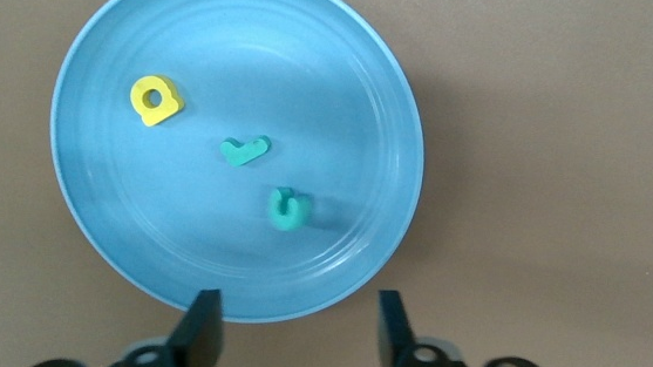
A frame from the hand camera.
(1) On which side, left or right, of the fingers is the blue plate at (184, 242)?
A) right
B) left
Solution: B
(2) How deep is the blue plate at (184, 242) relative to the fingertips, in the gripper's pointing direction?
A) 112mm
B) 56mm
Solution: A
